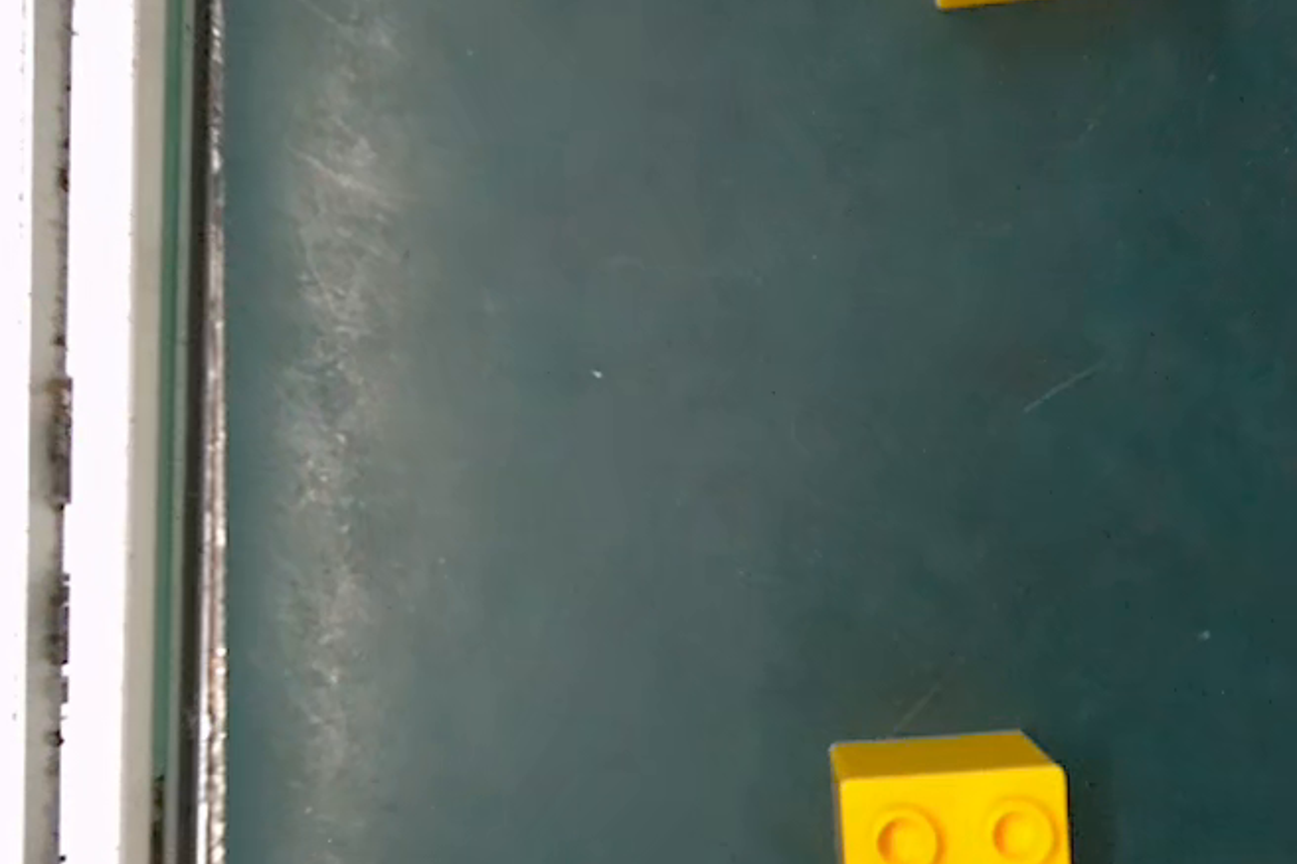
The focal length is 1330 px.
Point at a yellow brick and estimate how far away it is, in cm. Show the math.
Pixel: (953, 809)
Endpoints: (841, 860), (1070, 843)
Span in the image = √((1070 − 841)² + (860 − 843)²) = 230 px
Actual span ≈ 3.2 cm
Depth = focal length × actual span ÷ span in the image = 1330 × 3.2 ÷ 230 = 18.5 cm
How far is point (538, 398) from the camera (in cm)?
22.0
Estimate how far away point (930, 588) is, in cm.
21.7
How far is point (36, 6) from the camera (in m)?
0.220
